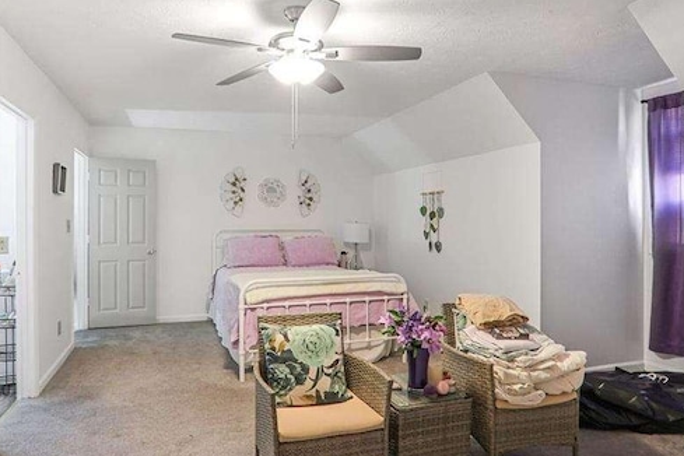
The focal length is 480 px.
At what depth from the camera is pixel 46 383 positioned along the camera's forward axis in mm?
3443

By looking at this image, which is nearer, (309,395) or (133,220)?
(309,395)

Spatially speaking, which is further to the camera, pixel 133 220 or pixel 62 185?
pixel 133 220

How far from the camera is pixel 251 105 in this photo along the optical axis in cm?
448

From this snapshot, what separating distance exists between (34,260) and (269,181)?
10.9 feet

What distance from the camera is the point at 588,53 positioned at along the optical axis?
3.25 meters

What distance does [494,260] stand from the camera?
432 centimetres

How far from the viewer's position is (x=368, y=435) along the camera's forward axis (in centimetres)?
205

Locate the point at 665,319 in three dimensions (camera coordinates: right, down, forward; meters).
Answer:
(2.53, 0.72, 4.00)

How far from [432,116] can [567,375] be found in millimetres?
2751

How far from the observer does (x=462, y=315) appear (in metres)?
2.85

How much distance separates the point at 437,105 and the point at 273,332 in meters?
2.88

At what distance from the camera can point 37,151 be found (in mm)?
3116

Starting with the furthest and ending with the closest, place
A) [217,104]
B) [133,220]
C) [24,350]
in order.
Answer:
[133,220]
[217,104]
[24,350]

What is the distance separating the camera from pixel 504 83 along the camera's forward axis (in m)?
3.67

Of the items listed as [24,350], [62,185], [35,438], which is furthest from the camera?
[62,185]

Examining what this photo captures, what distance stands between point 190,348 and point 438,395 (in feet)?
9.75

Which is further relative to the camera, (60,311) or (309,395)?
(60,311)

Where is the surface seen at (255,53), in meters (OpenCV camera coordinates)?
(-0.58, -1.16, 3.09)

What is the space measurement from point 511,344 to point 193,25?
2417mm

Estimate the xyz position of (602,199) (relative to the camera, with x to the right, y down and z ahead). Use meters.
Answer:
(2.09, -0.24, 4.04)

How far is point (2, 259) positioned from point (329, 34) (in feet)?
9.69

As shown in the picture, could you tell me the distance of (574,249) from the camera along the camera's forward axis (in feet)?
12.9
